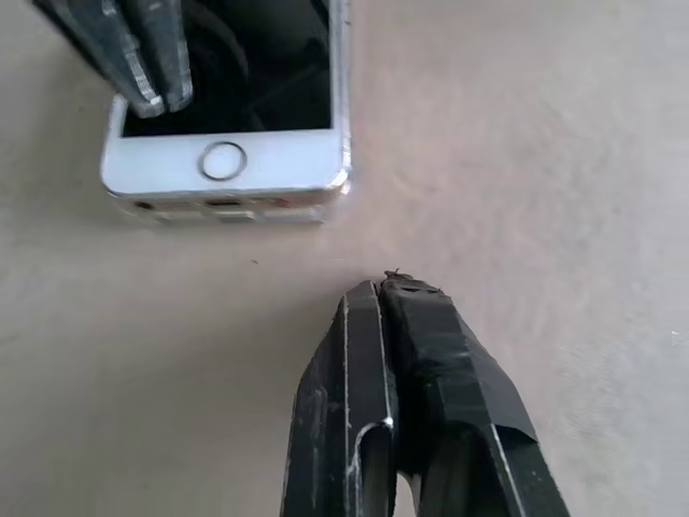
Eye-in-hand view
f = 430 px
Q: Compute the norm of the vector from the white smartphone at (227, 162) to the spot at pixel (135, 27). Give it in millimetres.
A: Approximately 31 mm.
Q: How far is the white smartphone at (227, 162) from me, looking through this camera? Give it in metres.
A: Its depth is about 0.10 m.
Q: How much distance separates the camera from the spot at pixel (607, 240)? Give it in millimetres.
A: I'd estimate 106 mm.
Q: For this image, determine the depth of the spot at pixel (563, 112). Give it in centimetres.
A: Estimated at 12 cm.
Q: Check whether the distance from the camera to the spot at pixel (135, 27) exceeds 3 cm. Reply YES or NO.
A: YES
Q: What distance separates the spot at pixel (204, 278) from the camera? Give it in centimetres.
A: That's 11 cm.
